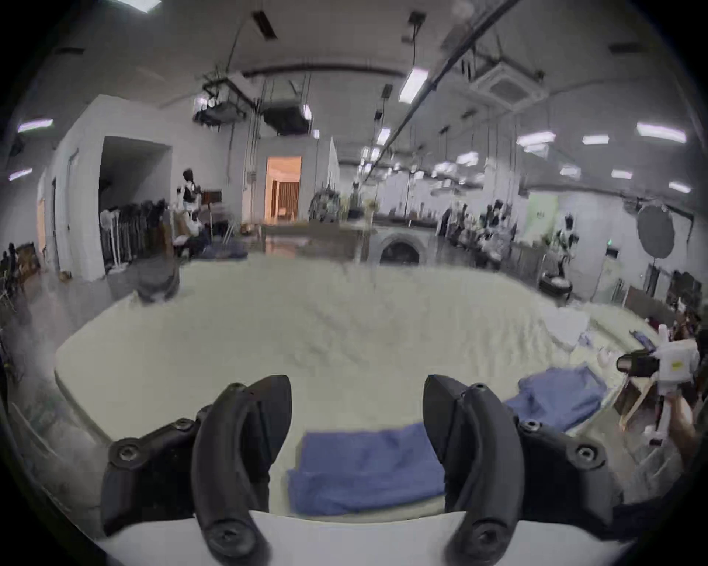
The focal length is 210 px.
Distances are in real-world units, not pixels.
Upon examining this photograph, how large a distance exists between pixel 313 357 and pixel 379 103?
916.9 centimetres

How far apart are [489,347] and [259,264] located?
997 mm

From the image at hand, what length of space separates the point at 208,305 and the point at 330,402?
18.46 inches

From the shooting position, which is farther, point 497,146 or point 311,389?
point 497,146

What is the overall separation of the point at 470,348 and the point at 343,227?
1.178 metres

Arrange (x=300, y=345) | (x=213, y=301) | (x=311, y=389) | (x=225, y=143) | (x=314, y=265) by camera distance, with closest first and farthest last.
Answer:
(x=311, y=389) < (x=300, y=345) < (x=213, y=301) < (x=314, y=265) < (x=225, y=143)

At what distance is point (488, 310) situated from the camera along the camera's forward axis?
0.705 metres

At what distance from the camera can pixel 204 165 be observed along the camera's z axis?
3.965 m

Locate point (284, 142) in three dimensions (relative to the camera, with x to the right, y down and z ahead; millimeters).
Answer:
(-2150, -4371, 5314)

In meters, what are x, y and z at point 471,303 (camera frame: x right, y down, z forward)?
(0.466, 0.080, 0.750)

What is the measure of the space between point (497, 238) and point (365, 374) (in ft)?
16.214

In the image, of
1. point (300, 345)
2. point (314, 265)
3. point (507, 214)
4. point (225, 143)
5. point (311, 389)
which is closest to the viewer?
point (311, 389)

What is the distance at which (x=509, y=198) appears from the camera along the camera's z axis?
207.87 inches

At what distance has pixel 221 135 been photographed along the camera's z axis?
4.226 m

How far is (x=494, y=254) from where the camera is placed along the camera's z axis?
13.081ft

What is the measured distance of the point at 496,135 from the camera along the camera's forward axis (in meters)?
4.644

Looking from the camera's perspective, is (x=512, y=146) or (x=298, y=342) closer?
(x=298, y=342)

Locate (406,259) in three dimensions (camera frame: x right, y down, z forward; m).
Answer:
(0.460, -0.215, 1.798)

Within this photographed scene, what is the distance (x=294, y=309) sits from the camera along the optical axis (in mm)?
595

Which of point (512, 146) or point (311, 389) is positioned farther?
point (512, 146)

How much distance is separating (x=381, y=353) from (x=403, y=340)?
0.274 feet

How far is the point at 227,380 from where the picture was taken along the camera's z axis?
1.031 feet

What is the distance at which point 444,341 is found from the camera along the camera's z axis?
0.517 meters
